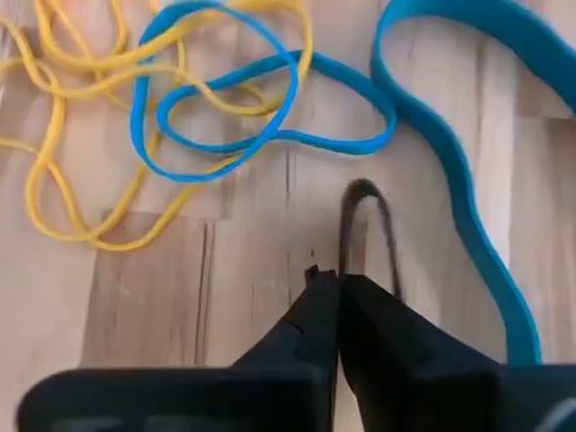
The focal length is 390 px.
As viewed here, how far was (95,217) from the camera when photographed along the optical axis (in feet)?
0.43

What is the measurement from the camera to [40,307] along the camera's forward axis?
0.13 m

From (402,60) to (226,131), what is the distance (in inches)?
2.48

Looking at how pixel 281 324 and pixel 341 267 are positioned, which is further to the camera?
pixel 341 267

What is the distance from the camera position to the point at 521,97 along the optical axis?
4.78 inches

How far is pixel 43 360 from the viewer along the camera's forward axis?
0.419 feet

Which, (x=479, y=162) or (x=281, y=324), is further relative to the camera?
(x=479, y=162)

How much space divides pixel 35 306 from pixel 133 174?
0.175 feet

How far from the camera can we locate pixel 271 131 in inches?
4.62

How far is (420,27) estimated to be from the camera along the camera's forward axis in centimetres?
12.8

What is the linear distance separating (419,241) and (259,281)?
0.05 meters

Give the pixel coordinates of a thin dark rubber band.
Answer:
(363, 209)

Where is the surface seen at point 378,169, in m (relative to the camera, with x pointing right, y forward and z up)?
(0.029, 0.123, 0.015)

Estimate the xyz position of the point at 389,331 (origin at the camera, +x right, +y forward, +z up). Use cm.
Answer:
(1.8, 6.8, -2.1)

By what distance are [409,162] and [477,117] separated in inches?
1.04

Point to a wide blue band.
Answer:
(516, 180)

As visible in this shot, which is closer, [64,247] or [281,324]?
[281,324]

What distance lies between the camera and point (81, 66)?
0.448 feet

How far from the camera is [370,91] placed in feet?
0.41
